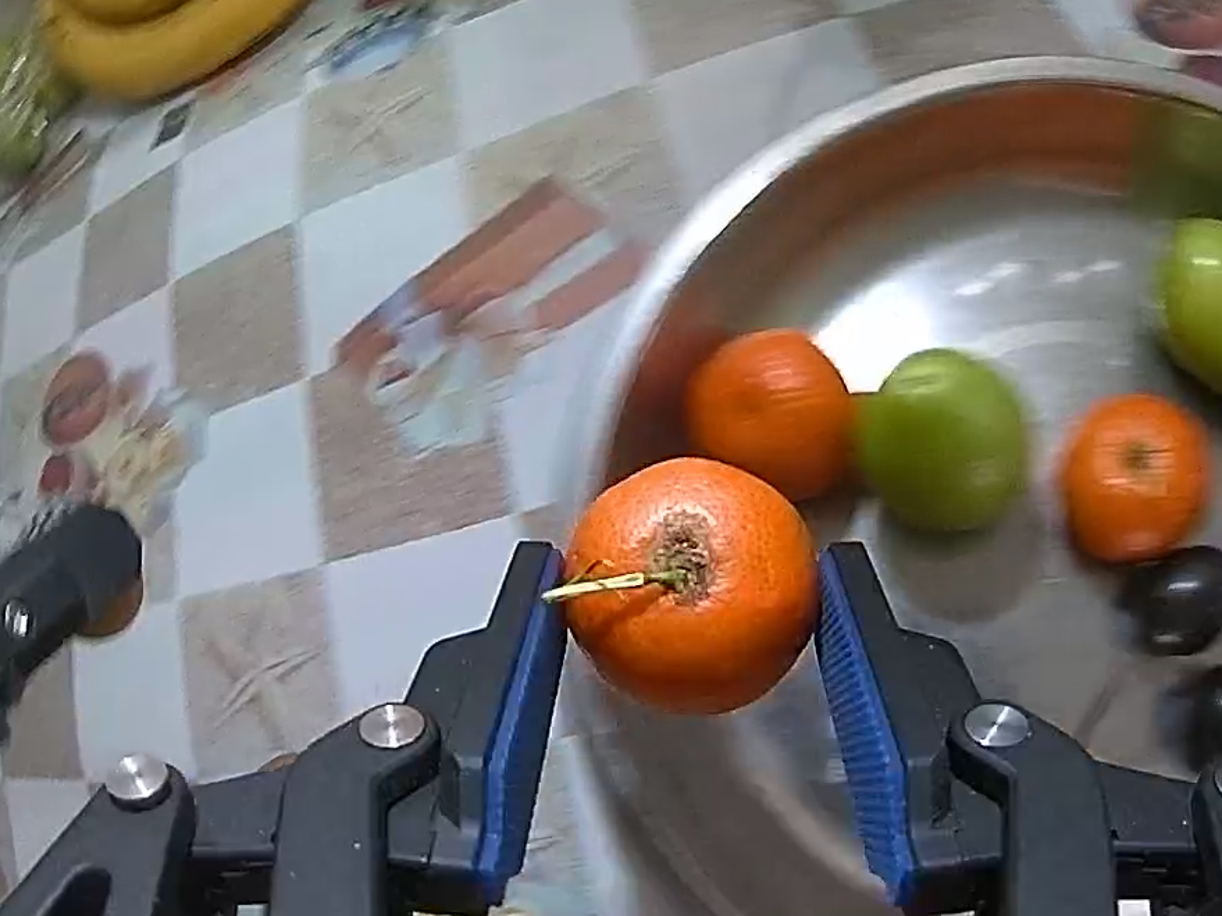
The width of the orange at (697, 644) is 34 mm.
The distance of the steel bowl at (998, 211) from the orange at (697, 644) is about 152 mm.
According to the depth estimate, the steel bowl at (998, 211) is 209 mm from the camera.
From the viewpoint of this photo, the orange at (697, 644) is 102 mm away.
